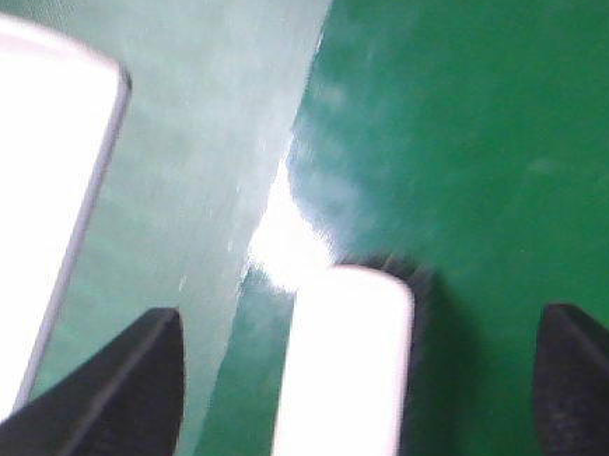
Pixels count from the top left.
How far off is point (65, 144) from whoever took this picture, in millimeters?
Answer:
308 mm, roughly.
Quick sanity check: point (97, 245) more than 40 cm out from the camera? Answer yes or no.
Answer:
no
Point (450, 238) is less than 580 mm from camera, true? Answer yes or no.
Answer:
yes
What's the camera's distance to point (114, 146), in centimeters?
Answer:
I'd estimate 30.5 cm.
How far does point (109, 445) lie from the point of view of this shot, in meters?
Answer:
That's 0.097 m.
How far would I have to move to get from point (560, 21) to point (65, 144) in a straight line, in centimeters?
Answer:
~21.4 cm
